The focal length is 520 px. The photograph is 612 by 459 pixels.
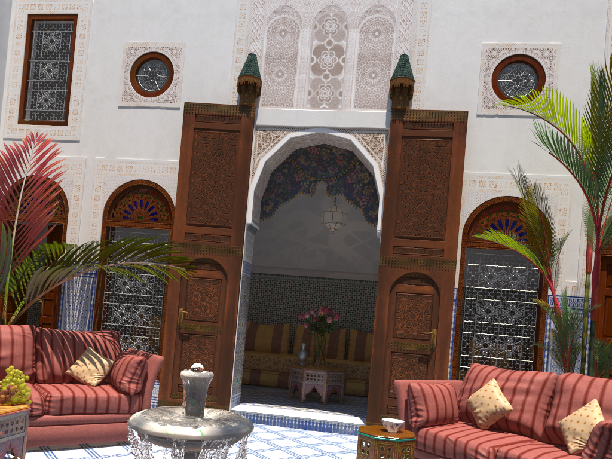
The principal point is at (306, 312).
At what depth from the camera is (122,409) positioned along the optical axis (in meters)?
3.19

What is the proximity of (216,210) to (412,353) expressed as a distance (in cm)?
191

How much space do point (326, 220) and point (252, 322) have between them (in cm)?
168

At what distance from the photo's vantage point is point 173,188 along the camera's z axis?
433 cm

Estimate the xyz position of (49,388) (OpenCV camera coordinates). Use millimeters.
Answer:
(-1516, 452, 3092)

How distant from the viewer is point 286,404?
470cm

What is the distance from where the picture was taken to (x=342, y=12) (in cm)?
417

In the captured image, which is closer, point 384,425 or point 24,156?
point 384,425

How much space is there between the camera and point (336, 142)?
4.30 meters

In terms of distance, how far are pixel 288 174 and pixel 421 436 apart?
259 centimetres

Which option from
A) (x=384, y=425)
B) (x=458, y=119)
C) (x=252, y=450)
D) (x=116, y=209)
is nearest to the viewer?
(x=384, y=425)

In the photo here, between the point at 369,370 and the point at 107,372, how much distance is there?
9.93 ft

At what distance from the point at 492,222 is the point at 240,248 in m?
1.95

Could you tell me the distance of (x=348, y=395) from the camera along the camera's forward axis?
5.66 metres

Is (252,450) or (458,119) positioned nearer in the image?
(252,450)

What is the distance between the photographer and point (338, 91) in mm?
4153

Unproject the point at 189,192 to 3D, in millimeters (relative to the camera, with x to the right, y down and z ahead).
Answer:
(-938, -964, 4204)

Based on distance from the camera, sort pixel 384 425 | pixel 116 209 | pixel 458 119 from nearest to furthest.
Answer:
pixel 384 425
pixel 458 119
pixel 116 209

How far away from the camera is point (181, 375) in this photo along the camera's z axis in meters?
1.71

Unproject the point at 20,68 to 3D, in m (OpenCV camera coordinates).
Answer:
(-2.49, -2.13, 4.57)

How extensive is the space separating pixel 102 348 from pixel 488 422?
8.11 feet

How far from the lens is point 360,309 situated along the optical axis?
6.37 meters

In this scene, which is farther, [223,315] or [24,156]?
[24,156]
